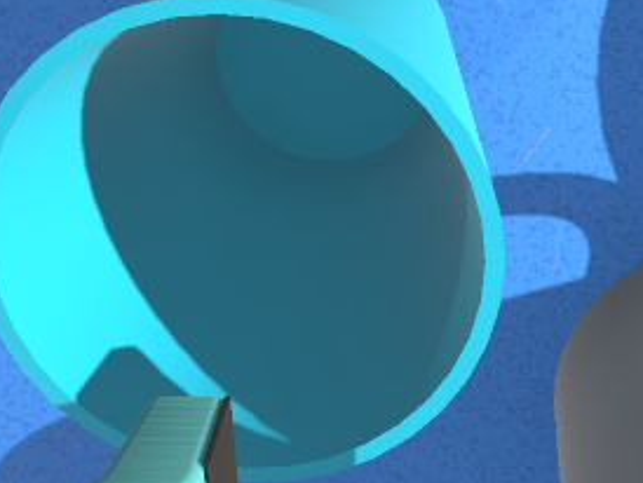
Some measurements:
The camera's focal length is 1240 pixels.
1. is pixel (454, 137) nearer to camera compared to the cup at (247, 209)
Yes
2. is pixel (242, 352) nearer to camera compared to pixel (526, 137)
Yes
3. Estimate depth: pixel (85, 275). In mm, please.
226
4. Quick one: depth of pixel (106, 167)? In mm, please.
239
